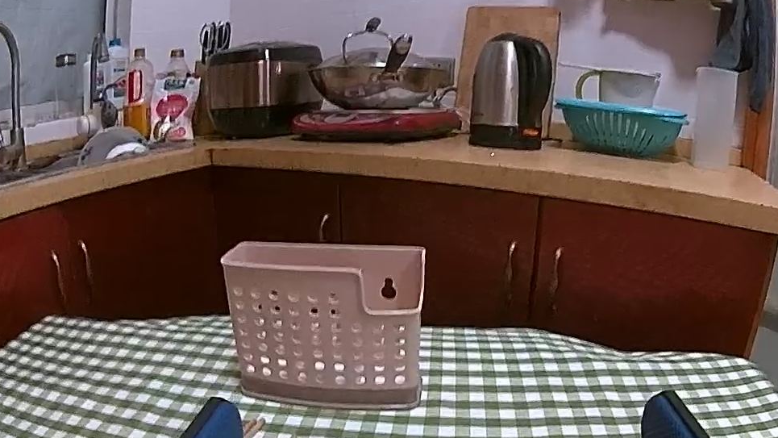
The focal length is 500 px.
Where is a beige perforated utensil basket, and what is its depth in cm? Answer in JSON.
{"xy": [326, 323], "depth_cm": 42.9}
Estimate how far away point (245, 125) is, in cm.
107.6
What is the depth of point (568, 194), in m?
0.697
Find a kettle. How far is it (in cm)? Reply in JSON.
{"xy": [514, 68], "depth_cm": 88.7}
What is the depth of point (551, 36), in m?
1.130
